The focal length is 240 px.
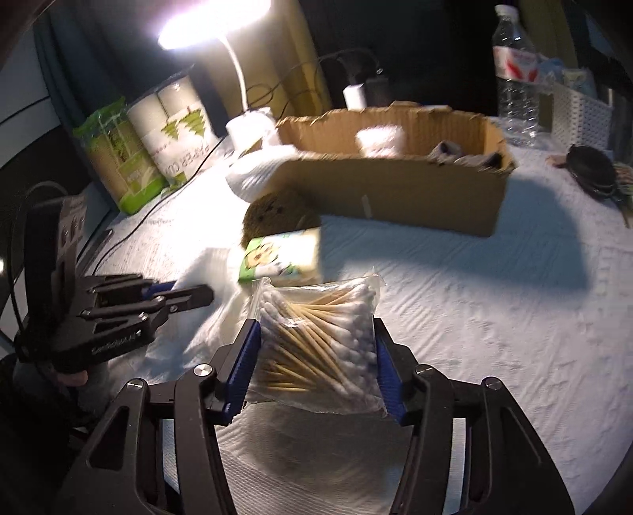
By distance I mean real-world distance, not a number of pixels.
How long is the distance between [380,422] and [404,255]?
0.121 meters

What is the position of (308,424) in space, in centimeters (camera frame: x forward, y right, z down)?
(11.6, -0.3, 9.5)

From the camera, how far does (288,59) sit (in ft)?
1.495

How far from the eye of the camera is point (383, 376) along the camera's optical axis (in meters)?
0.088

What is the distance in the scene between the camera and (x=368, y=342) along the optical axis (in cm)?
10.4

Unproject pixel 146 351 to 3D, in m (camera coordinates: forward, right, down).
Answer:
(0.172, -0.151, 0.085)

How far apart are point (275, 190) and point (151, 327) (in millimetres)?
168

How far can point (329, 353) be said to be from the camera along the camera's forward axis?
10.0cm

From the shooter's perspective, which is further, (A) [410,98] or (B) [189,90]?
(A) [410,98]

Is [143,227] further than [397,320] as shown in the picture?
Yes

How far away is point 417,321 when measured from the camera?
0.142 meters

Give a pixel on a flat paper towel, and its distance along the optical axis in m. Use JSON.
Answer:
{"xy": [276, 452], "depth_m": 0.108}

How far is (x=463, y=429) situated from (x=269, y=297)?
0.433ft

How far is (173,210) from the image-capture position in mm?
368

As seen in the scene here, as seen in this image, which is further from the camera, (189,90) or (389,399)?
(189,90)

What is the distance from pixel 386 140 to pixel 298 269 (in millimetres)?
169

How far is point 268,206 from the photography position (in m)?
0.217

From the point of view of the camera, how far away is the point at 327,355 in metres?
0.100
